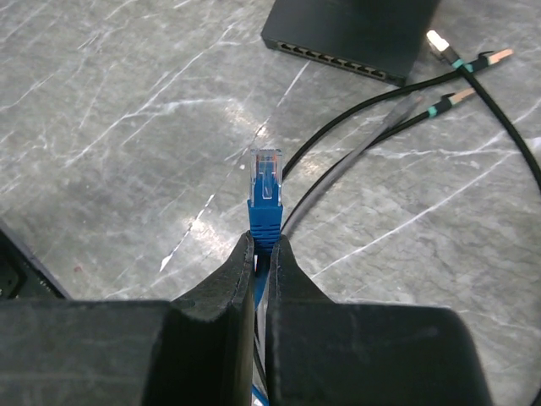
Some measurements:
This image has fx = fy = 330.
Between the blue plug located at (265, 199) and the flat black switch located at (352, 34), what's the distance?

around 10.7 inches

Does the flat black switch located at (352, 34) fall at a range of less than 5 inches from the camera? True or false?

false

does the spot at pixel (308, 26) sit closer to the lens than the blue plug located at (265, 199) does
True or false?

false

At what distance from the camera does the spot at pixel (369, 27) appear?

around 12.8 inches

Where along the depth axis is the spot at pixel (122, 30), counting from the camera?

around 17.1 inches

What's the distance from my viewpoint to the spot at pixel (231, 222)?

around 14.4 inches

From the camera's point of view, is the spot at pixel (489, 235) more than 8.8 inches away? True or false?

true

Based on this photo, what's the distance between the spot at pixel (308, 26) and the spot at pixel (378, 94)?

around 3.9 inches

